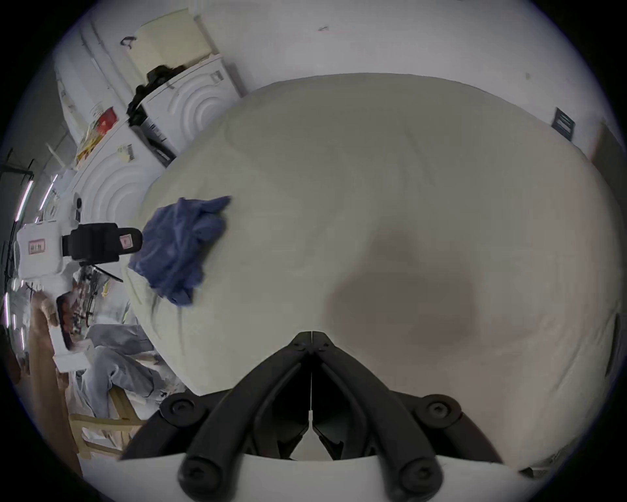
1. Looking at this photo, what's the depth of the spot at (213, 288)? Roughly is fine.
I'd estimate 22 centimetres.
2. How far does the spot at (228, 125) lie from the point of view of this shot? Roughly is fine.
About 51 centimetres from the camera.
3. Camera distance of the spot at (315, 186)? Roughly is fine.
Roughly 24 centimetres.
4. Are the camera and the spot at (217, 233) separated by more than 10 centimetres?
yes
